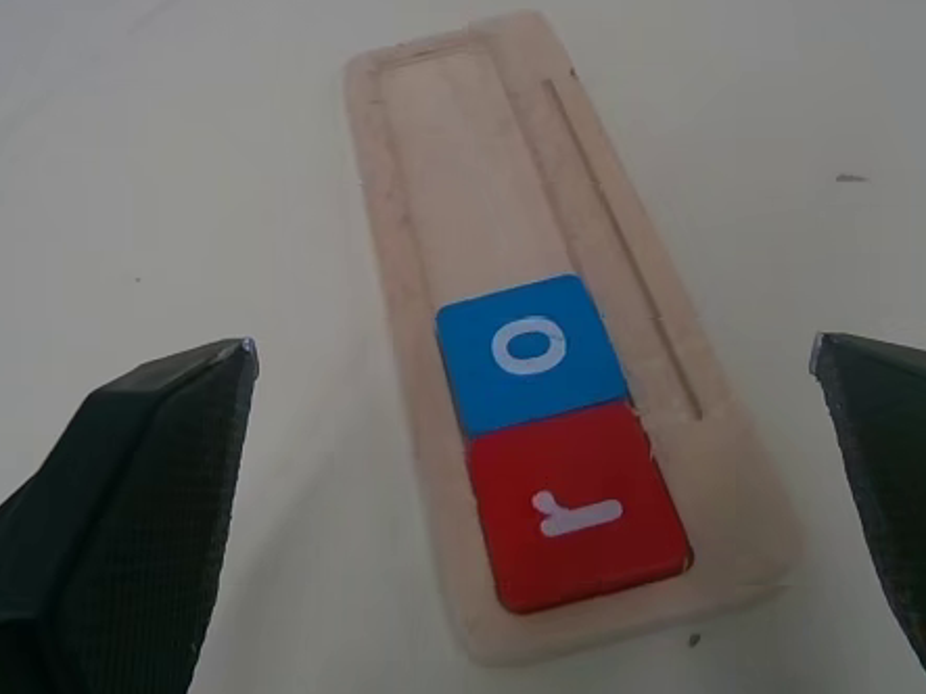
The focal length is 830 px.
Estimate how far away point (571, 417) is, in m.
0.14
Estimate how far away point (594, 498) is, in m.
0.13
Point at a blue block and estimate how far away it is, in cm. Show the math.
Location: (525, 352)
Endpoints: (447, 374), (605, 333)
Size in pixels = √((605 − 447)² + (374 − 333)²) = 163 px
Real size ≈ 3.0 cm
Depth = focal length × real size ÷ size in pixels = 830 × 3.0 ÷ 163 = 15.3 cm
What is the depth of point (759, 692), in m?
0.12
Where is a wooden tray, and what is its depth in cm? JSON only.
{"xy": [498, 189], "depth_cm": 19.6}
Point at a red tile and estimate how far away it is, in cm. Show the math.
Location: (577, 515)
Endpoints: (484, 529), (662, 484)
Size in pixels = √((662 − 484)² + (529 − 484)²) = 184 px
Real size ≈ 2.9 cm
Depth = focal length × real size ÷ size in pixels = 830 × 2.9 ÷ 184 = 13.1 cm
